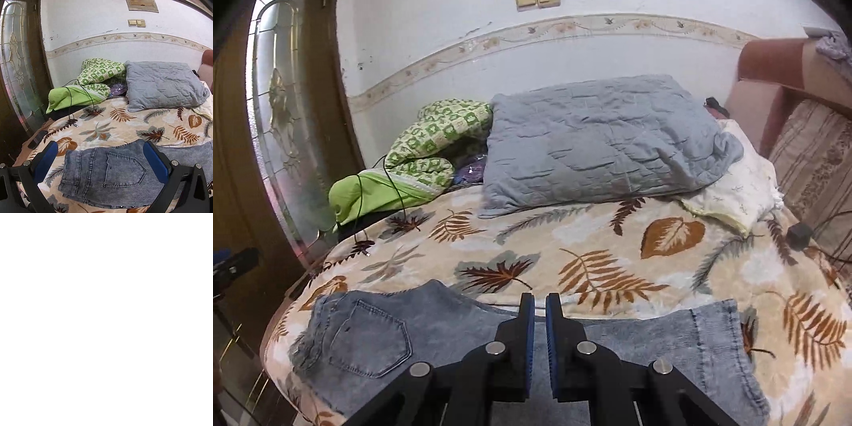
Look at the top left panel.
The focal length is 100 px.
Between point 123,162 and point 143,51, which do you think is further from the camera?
point 143,51

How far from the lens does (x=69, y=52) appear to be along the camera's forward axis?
962 mm

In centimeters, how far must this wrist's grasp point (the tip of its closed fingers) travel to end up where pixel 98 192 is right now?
19.8

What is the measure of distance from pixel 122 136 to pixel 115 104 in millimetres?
297

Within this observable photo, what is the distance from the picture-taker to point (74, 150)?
12.47 inches

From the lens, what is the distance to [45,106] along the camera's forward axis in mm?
980

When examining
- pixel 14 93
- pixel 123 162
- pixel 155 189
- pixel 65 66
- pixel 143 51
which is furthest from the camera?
pixel 65 66

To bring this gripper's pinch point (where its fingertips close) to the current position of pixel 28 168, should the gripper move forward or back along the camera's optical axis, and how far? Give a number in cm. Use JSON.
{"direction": "back", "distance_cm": 7.9}

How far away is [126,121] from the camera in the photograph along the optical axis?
1.723 feet

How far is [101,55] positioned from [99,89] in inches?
18.47

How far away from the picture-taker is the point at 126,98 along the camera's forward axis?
0.741m

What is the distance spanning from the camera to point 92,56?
95.6 cm

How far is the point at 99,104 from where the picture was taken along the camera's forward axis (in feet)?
2.264

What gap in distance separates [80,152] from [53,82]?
104.6cm

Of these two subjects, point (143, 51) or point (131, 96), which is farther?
point (143, 51)

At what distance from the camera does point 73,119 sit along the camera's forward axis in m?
0.567

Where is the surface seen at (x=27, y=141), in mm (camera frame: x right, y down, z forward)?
(-447, 194, 412)

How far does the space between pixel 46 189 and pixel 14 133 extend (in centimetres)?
66.3

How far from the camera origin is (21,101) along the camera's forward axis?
0.662 m

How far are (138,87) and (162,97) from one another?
0.166 meters

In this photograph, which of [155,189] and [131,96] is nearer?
[155,189]

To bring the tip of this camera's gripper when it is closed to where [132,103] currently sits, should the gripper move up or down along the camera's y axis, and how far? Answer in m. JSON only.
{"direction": "up", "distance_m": 0.063}

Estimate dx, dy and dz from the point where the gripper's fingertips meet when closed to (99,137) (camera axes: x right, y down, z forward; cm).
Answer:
(-2.2, 9.4, 30.7)

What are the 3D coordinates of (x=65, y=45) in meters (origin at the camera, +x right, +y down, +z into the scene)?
(-0.455, -0.703, 0.924)

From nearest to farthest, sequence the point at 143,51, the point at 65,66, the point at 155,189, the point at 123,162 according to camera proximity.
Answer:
the point at 155,189, the point at 123,162, the point at 143,51, the point at 65,66

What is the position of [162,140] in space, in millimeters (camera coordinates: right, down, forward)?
(245, 142, 370)

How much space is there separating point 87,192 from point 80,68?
109.2 cm
